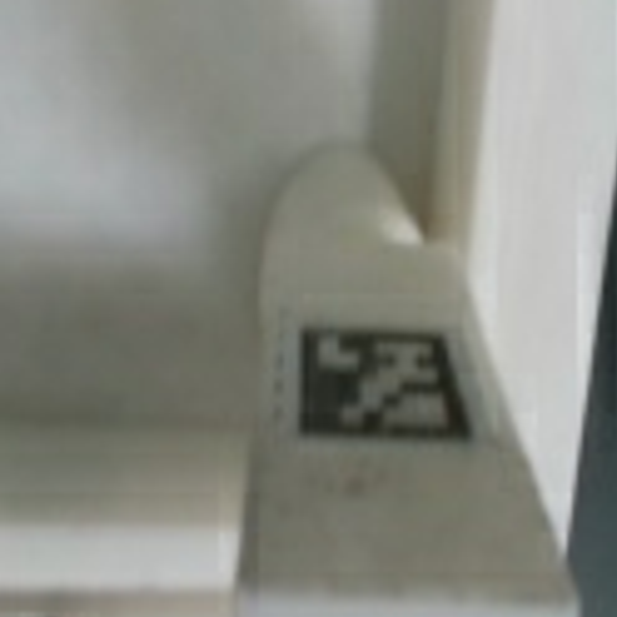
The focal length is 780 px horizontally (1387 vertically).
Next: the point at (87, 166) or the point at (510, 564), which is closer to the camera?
point at (510, 564)
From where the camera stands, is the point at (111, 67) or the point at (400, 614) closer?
point at (400, 614)
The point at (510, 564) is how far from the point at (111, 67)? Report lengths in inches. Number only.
4.0
